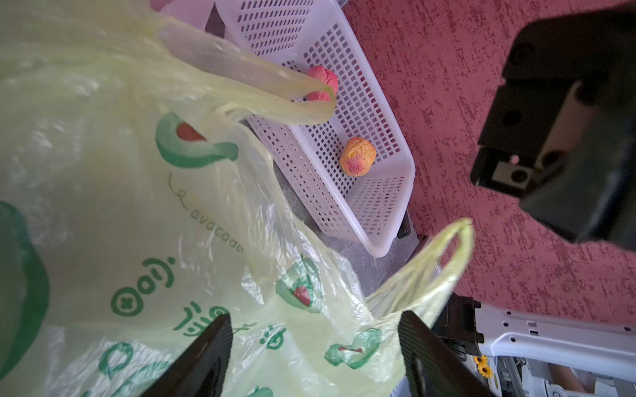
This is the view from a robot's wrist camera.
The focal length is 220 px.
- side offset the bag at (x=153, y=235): Left by 3 inches.
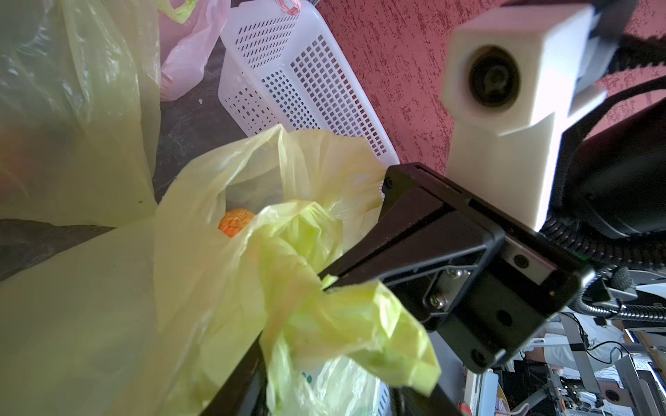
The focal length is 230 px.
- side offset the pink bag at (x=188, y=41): Left by 5 inches.
